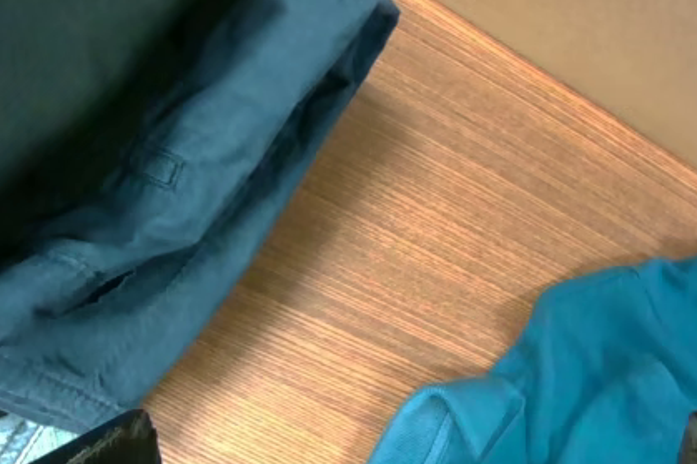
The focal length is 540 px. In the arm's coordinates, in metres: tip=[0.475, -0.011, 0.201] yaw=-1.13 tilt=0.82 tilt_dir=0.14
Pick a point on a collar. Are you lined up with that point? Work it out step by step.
Collar: pixel (439, 463)
Spot straight below the gripper: (302, 427)
Offset right in the image ≈ 0.074 m
Offset up in the image ≈ -0.018 m
Image right, in the arm's axes = (cos(yaw), sin(yaw)) = (cos(-1.13), sin(-1.13)) = (0.427, -0.904)
Image up, in the arm's axes = (-sin(yaw), cos(yaw)) = (0.904, 0.427)
Move = offset right · image right + offset up · image up = 0.074 · (0.427, -0.904) + (-0.018) · (0.904, 0.427) = (0.015, -0.075) m
New position = tip + move = (0.475, -0.011) + (0.015, -0.075) = (0.490, -0.086) m
Distance to move = √(0.015² + (-0.075)²) = 0.076 m
Lined up (within 0.02 m)? 0.076 ≥ 0.02, so no
